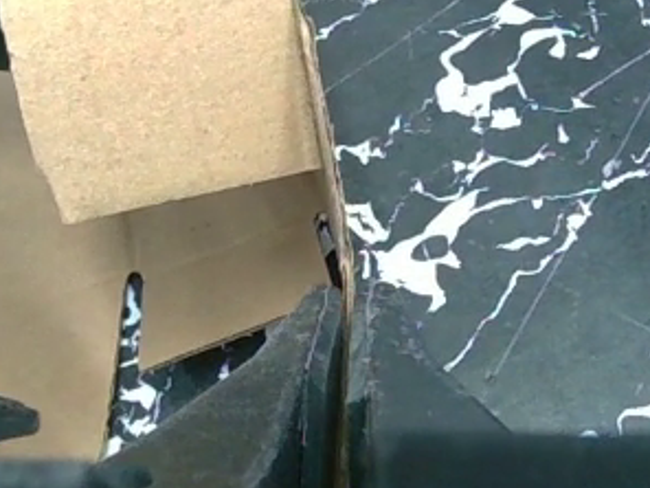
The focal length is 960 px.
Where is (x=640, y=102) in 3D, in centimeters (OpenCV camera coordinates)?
(8.3, -3.7, 24.2)

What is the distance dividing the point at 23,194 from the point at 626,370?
0.160 m

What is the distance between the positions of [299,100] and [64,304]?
108mm

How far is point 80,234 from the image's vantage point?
25.0 centimetres

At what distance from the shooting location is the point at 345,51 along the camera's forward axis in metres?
0.262

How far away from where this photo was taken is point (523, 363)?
21.9 centimetres

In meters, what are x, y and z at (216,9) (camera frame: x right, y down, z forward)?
(-0.017, -0.038, 0.155)

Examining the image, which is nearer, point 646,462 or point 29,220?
point 646,462

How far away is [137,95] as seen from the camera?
157 mm

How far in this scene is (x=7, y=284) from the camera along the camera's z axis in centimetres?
24.7

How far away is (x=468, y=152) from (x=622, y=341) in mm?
62

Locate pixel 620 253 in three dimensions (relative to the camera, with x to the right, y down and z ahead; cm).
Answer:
(7.2, 0.2, 22.6)

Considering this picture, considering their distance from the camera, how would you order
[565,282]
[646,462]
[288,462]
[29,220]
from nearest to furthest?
[646,462], [288,462], [565,282], [29,220]

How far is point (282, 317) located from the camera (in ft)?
0.754

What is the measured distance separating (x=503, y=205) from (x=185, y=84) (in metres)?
0.105

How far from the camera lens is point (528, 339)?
0.726 ft

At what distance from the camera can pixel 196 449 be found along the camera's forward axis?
0.271 ft

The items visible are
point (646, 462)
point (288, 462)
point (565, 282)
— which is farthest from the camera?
point (565, 282)

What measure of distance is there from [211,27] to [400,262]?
0.095 meters

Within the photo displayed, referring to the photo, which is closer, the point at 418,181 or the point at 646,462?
the point at 646,462

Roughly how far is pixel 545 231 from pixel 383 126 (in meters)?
0.051

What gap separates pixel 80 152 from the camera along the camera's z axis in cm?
15.7
